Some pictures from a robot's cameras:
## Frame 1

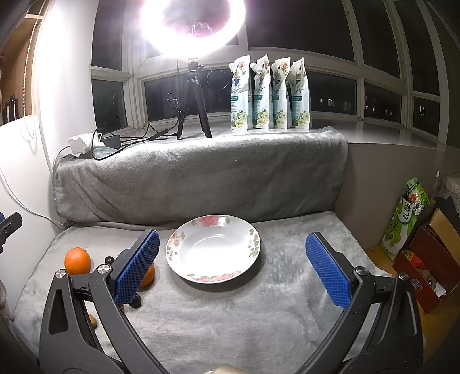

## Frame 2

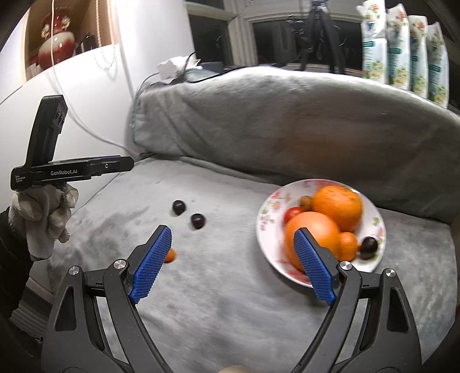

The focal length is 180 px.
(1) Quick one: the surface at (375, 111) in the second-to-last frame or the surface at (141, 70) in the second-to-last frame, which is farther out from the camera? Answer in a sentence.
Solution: In terms of distance to the camera, between the surface at (141, 70) in the second-to-last frame and the surface at (375, 111) in the second-to-last frame the larger belongs to the surface at (375, 111) in the second-to-last frame.
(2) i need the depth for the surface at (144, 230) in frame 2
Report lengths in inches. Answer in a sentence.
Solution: The distance from the camera to the surface at (144, 230) in frame 2 comes out to 11 in.
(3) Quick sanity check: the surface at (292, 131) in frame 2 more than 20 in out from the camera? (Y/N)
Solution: N.
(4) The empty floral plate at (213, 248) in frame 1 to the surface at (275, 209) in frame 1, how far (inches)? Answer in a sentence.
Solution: A string stretched from the empty floral plate at (213, 248) in frame 1 to the surface at (275, 209) in frame 1 would measure 6 in.
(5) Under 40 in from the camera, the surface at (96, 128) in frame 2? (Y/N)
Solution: Y.
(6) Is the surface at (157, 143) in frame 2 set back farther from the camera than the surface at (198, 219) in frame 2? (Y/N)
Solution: Y.
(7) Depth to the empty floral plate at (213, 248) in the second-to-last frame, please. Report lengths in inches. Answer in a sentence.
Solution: Relative to the camera, the empty floral plate at (213, 248) in the second-to-last frame sits at a depth of 13 in.
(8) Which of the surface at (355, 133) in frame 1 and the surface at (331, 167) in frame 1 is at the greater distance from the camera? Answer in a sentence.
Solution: As for the surface at (355, 133) in frame 1 and the surface at (331, 167) in frame 1, the farther away is the surface at (355, 133) in frame 1.
